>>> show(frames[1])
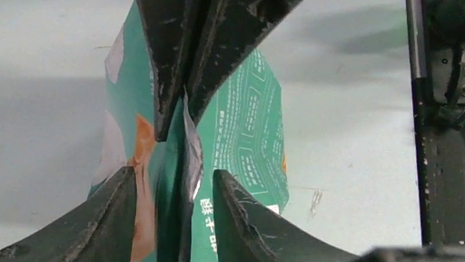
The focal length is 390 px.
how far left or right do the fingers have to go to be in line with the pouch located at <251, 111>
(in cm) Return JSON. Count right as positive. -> {"right_cm": 5.3}
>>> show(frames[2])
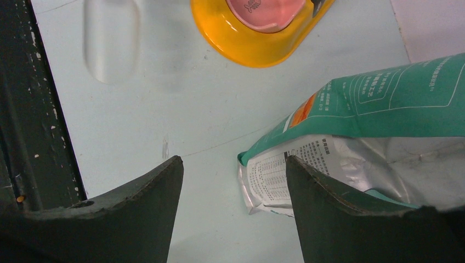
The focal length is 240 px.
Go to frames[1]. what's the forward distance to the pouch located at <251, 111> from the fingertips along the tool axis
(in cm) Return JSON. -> {"estimate_cm": 9.0}
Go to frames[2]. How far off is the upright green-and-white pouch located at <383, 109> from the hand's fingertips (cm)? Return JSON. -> {"estimate_cm": 11.2}
